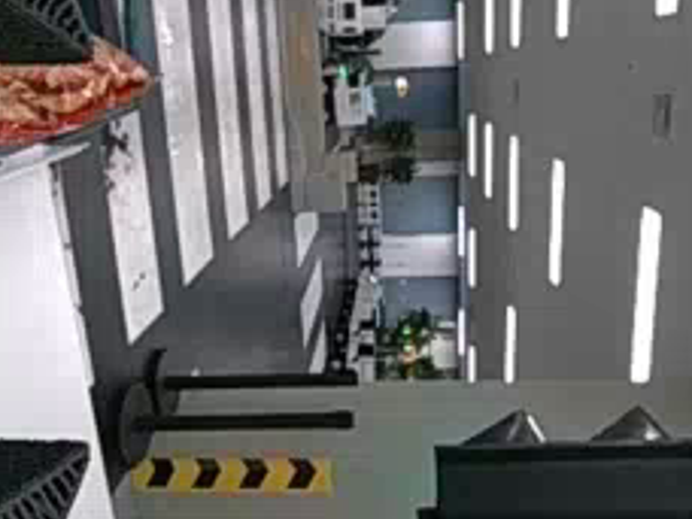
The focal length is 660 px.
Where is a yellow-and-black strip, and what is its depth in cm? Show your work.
Position in the image: (217, 474)
Edge pixels: (135, 476), (332, 476)
Apparent size = 332 - 135 = 197 px
Actual size ≈ 78.2 cm
Distance = focal length * actual size / apparent size = 660 * 78.2 / 197 = 262.0 cm
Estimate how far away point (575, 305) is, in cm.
590.1
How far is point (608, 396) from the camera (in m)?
3.018
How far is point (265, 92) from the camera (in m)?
5.546
